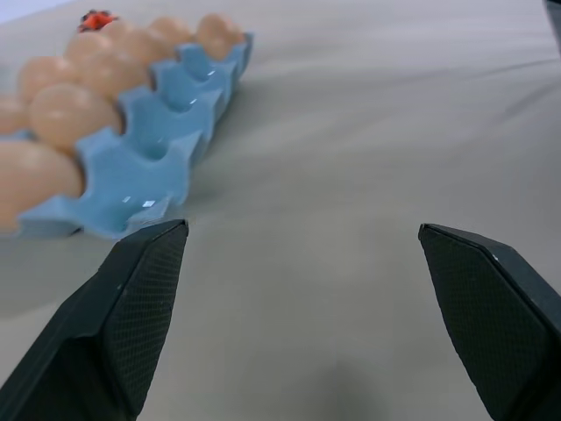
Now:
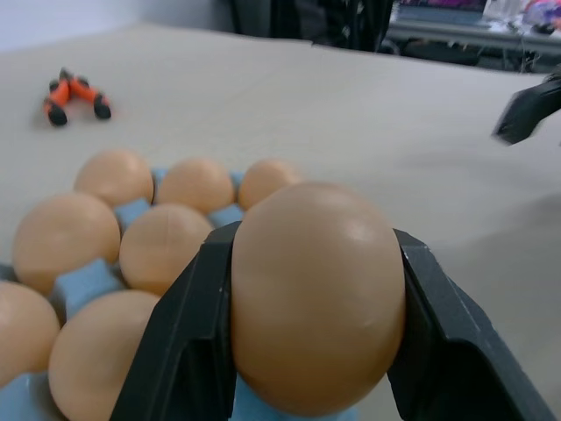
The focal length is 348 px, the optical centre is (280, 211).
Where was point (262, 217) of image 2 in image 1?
moved
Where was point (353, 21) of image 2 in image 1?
out of view
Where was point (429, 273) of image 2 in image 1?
on the gripper
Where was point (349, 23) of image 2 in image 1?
out of view
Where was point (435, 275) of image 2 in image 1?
on the gripper
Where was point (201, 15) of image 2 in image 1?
out of view
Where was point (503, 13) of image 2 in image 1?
out of view
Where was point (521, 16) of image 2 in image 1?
out of view
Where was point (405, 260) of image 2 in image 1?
on the gripper
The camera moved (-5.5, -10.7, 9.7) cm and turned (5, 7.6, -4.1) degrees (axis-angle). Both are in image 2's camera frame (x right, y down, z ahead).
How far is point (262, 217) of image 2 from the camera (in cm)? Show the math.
Match in image 1: it moved, so can't triangulate
Depth ≈ 7.4 cm
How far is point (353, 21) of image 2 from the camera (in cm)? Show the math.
Match in image 1: out of view, so can't triangulate
Depth ≈ 103.2 cm
